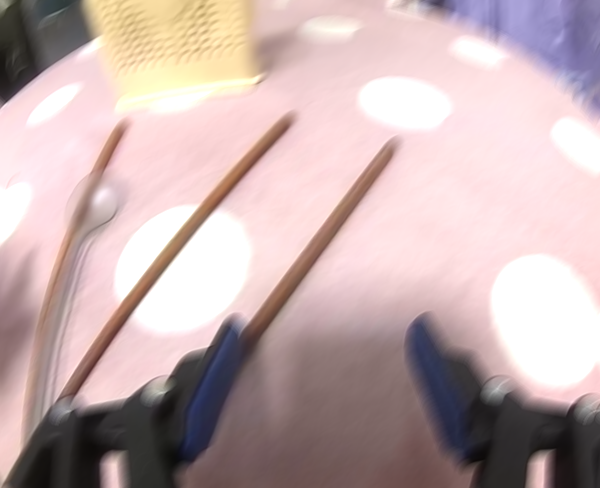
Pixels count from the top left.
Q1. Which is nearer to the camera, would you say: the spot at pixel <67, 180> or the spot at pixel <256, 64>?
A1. The spot at pixel <67, 180>

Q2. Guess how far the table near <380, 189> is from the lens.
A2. Approx. 18.3 centimeters

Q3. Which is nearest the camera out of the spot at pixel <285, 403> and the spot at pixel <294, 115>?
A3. The spot at pixel <285, 403>

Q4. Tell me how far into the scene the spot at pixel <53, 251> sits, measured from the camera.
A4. Approx. 16.7 centimeters

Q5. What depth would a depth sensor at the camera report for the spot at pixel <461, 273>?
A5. Approx. 14.8 centimeters

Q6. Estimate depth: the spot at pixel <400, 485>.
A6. Approx. 9.6 centimeters

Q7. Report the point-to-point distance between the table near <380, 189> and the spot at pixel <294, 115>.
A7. Approx. 9.1 centimeters

